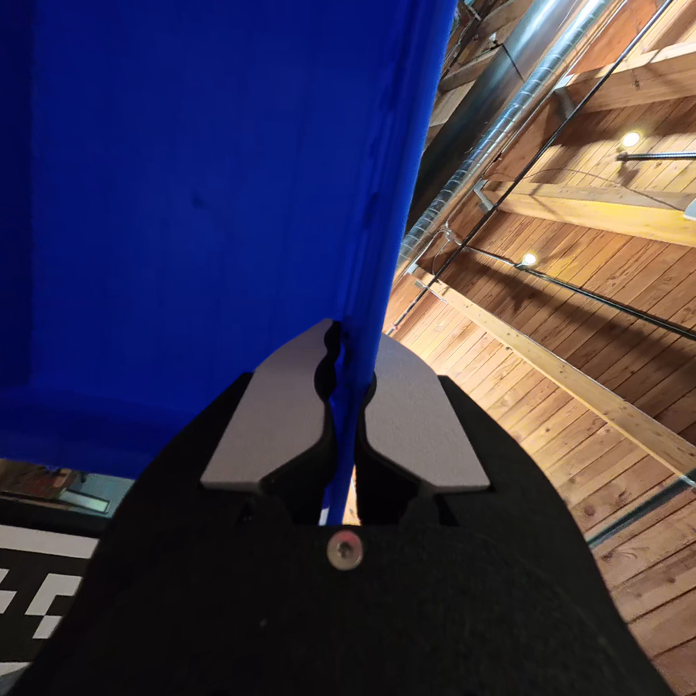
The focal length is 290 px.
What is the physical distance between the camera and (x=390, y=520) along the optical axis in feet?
0.276

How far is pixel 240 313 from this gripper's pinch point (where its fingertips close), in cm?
7.8

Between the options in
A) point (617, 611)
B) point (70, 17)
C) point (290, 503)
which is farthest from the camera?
point (70, 17)

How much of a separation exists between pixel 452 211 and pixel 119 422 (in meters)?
3.921

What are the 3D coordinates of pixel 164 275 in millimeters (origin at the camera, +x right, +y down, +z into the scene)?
(-111, -44, 177)

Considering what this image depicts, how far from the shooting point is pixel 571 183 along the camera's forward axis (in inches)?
118.45

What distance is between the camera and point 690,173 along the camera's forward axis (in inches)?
86.90

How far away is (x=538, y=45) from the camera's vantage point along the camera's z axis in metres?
3.225

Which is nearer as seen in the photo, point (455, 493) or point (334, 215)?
point (455, 493)

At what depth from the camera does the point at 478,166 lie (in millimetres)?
3185

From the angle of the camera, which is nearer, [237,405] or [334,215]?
[237,405]

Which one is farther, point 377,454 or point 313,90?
point 313,90

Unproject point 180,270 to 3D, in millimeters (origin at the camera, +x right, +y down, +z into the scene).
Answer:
(-101, -47, 176)

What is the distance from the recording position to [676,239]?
204.0 cm

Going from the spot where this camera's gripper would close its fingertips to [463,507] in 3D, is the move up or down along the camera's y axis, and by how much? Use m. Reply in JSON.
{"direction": "down", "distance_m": 0.042}

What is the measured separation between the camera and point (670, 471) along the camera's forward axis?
162.9cm

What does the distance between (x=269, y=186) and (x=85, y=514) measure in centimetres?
52.4

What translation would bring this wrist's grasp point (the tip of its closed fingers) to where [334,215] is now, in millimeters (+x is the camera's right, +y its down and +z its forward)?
(-7, -67, 27)

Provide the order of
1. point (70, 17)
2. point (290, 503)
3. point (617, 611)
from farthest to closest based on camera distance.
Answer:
1. point (70, 17)
2. point (290, 503)
3. point (617, 611)

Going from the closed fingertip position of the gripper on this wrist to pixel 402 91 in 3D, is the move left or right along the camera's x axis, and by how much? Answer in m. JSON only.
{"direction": "right", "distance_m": 0.017}

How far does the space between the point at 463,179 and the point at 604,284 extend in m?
1.795

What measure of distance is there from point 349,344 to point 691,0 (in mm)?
5467

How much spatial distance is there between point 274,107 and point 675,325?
8.875 feet

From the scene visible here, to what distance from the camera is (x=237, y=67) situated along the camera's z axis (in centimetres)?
15.4

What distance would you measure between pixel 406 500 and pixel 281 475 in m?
0.029

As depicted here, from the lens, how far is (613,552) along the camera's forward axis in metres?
1.681

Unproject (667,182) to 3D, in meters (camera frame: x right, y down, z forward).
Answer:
(2.523, -1.308, 2.309)
